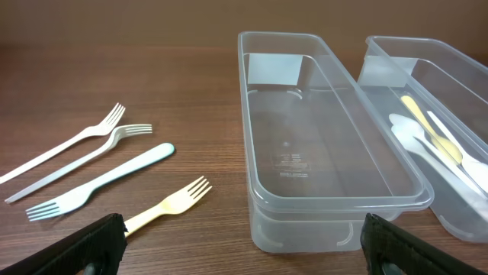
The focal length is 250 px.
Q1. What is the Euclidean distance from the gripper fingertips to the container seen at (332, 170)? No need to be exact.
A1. ~25cm

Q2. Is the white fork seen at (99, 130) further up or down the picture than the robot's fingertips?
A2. up

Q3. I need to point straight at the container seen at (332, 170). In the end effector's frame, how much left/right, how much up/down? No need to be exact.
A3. right by 11cm, down by 10cm

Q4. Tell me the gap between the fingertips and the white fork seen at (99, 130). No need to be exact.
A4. ~32cm

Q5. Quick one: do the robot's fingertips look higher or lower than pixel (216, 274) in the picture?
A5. higher

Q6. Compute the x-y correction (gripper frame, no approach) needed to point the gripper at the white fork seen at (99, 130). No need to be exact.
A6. left by 20cm, down by 7cm

